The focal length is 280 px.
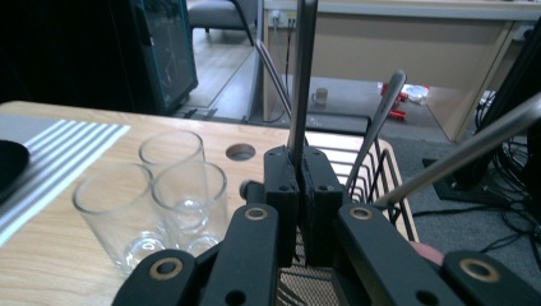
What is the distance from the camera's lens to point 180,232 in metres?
0.23

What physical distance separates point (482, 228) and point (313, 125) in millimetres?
1007

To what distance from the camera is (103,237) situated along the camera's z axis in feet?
0.75

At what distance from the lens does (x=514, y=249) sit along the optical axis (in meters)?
1.08

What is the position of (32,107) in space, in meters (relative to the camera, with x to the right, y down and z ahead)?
(-0.499, -0.095, 0.580)

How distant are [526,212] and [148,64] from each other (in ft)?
6.36

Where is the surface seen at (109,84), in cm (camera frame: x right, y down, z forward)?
(-82.1, -34.8, 141.2)

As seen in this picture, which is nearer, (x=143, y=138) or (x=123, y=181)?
(x=123, y=181)

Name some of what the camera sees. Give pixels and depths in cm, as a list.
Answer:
- utensil handle (303,77): 8.4 cm

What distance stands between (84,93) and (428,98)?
2237 mm

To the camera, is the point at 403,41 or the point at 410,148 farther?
the point at 410,148

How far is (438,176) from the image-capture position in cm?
13.1

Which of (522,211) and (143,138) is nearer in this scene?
(143,138)

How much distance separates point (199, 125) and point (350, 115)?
1.47 m

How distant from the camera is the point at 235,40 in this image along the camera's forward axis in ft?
11.19

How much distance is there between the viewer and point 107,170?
25.2cm

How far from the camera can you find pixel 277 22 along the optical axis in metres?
1.45

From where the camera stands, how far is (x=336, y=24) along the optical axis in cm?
141.5
